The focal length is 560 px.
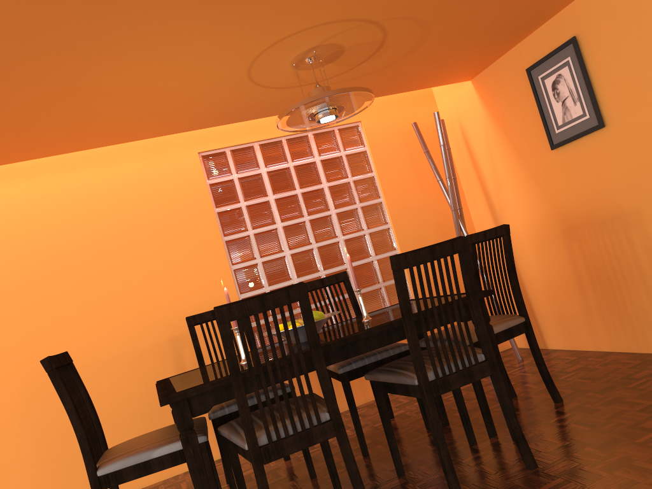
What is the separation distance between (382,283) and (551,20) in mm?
1739

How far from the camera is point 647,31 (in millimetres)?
2356

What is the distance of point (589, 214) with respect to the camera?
2.88 meters

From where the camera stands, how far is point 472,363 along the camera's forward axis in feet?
6.16

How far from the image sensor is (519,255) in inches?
137

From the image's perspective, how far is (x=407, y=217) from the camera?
3.69 meters

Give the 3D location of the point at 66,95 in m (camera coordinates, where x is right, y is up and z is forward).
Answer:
(-0.97, 0.56, 2.10)

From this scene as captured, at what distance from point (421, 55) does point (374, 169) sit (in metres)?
1.02

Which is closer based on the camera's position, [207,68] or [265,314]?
[265,314]

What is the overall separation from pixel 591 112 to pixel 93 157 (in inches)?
103

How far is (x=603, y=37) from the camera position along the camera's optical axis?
255 cm

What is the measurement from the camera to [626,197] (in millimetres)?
2654

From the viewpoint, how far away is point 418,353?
1815 mm

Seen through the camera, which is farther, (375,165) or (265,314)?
(375,165)

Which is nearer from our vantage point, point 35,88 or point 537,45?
point 35,88

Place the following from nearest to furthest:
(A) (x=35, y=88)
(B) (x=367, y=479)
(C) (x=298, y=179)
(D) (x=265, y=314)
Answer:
(D) (x=265, y=314) → (A) (x=35, y=88) → (B) (x=367, y=479) → (C) (x=298, y=179)

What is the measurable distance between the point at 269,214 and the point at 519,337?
181cm

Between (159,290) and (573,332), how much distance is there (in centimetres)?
235

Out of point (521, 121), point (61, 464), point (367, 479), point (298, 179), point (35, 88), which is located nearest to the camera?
point (35, 88)

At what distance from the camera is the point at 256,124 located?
11.4ft

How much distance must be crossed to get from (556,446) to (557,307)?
1447 mm

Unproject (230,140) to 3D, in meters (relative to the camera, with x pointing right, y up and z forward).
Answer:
(-0.58, 0.63, 3.40)

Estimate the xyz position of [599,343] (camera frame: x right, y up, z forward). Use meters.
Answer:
(1.47, -0.53, 3.04)
